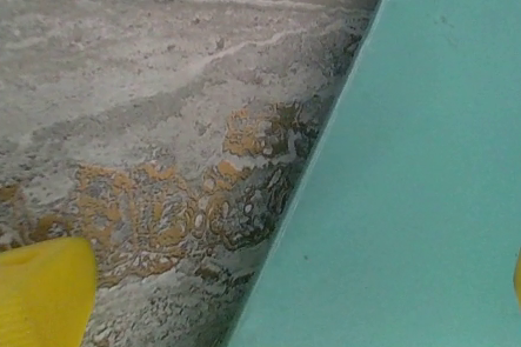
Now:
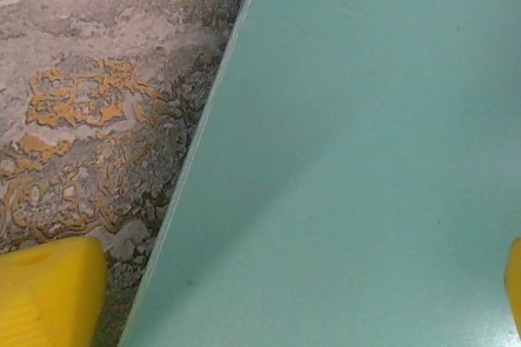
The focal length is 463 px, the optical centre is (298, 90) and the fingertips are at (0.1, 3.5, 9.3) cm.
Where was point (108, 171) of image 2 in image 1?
[275, 194]
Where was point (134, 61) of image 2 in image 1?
[297, 106]
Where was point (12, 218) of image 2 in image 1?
[210, 225]
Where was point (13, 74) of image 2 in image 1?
[216, 113]
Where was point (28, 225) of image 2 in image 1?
[220, 232]
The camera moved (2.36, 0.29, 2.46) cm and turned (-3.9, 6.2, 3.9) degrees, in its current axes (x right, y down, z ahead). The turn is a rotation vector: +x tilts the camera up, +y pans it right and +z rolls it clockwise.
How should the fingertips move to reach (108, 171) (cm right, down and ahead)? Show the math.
In image 1: (275, 194)
Lens distortion: small
Corrected for the turn = (275, 194) rotated by (3.9, -6.2, -3.9) degrees = (231, 165)
Shift in x = 231 - 108 = 123 px
Pixels from centre = 231 - 298 = -67 px
Depth = (focal length × move right - pixels from centre × move ahead) / shift = (463 × 2.36 - (-67) × 2.46) / 123 = (1092.68 - (-164.82)) / 123 = 1257.5 / 123 = 10.2 cm
Right of the camera = (x - centre x) × depth / focal length = (108 - 298) × 10.2 / 463 = -4.2 cm
Down from the camera = (y - centre y) × depth / focal length = (171 - 90) × 10.2 / 463 = 1.8 cm
Offset = (right, down, depth) - fingertips = (-4.2, 1.8, 10.2) - (0.1, 3.5, 9.3) = (-4.3, -1.7, 0.9) cm
Would closing now pinch that exact spot? no
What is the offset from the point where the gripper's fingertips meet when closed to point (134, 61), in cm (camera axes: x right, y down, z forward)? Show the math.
In image 1: (297, 106)
Lens distortion: small
Corrected for the turn = (297, 106) rotated by (3.9, -6.2, -3.9) degrees = (247, 76)
Shift in x = 247 - 134 = 113 px
Pixels from centre = 247 - 298 = -51 px
Depth = (focal length × move right - pixels from centre × move ahead) / shift = (463 × 2.36 - (-51) × 2.46) / 113 = (1092.68 - (-125.46)) / 113 = 1218.14 / 113 = 10.8 cm
Right of the camera = (x - centre x) × depth / focal length = (134 - 298) × 10.8 / 463 = -3.8 cm
Down from the camera = (y - centre y) × depth / focal length = (61 - 90) × 10.8 / 463 = -0.7 cm
Offset = (right, down, depth) - fingertips = (-3.8, -0.7, 10.8) - (0.1, 3.5, 9.3) = (-3.9, -4.2, 1.5) cm
Would closing now pinch that exact spot? no
